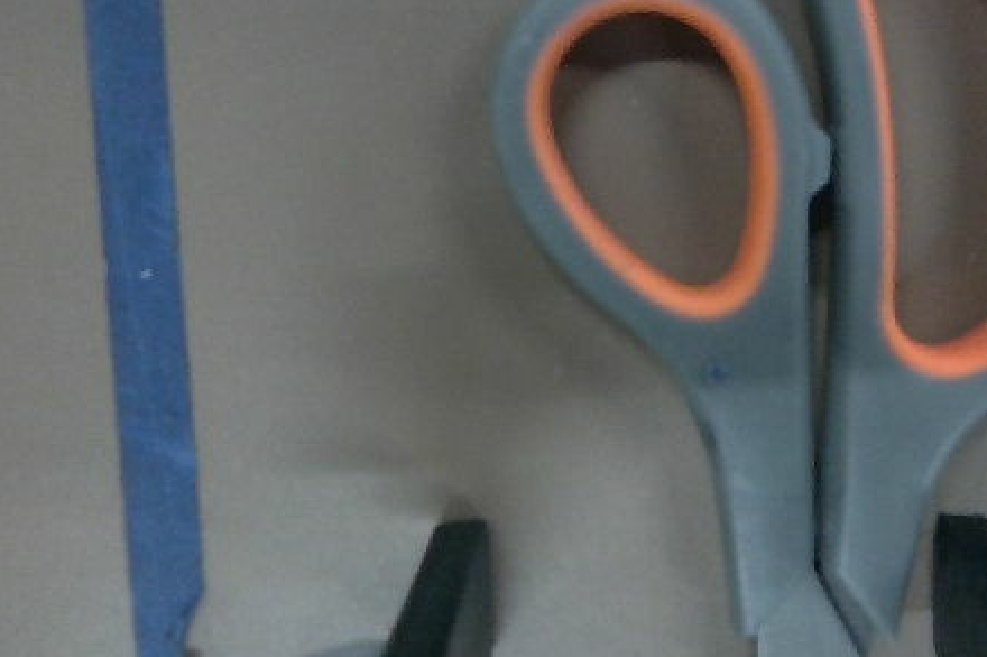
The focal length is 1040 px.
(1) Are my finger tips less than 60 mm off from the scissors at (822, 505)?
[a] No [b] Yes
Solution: [b] Yes
